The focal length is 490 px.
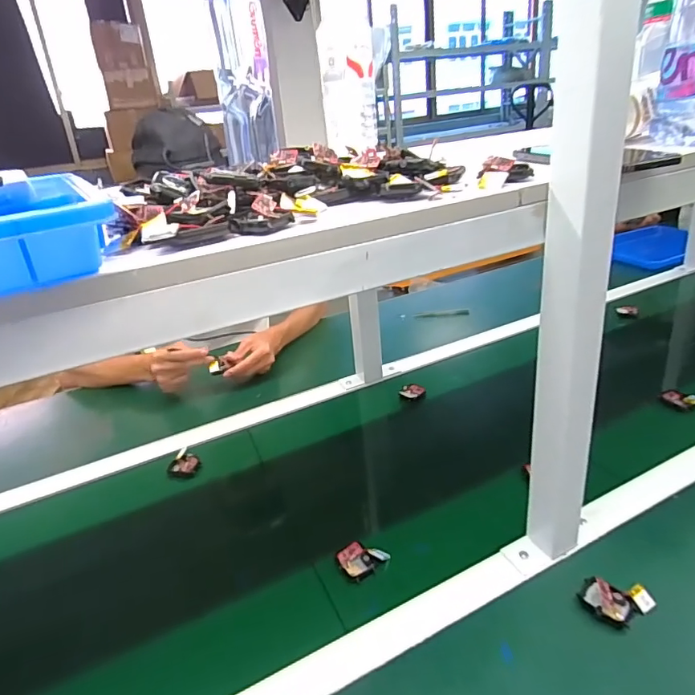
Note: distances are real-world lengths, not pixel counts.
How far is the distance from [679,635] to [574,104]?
48.9 cm

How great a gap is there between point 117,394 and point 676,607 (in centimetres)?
92.9

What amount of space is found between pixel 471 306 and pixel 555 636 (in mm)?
743

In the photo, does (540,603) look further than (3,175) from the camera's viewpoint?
Yes

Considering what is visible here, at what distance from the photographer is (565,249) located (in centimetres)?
42.4

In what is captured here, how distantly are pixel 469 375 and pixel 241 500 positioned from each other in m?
0.65

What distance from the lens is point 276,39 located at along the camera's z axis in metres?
2.27

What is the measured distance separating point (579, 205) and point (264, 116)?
1.151 feet

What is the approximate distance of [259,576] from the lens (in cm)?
119.4

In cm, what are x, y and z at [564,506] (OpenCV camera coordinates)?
(23.0, 16.5, 54.7)

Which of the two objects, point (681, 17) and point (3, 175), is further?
point (681, 17)

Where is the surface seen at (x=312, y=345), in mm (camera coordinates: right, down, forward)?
(-83, -12, 1135)

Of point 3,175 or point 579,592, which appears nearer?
point 3,175

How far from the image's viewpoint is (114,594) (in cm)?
74.5

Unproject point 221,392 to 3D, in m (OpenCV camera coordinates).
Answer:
(-0.260, 0.085, 1.006)

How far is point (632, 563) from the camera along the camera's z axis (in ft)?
1.82

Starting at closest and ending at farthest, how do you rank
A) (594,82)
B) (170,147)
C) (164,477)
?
1. (594,82)
2. (164,477)
3. (170,147)

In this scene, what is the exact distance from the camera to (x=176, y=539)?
773mm

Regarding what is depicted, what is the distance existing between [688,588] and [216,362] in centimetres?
73.4

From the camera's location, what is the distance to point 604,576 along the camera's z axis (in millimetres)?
542

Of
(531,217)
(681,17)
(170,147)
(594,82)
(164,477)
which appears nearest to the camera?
(594,82)

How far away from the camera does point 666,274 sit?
1.21 m

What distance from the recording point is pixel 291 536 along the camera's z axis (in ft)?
3.94
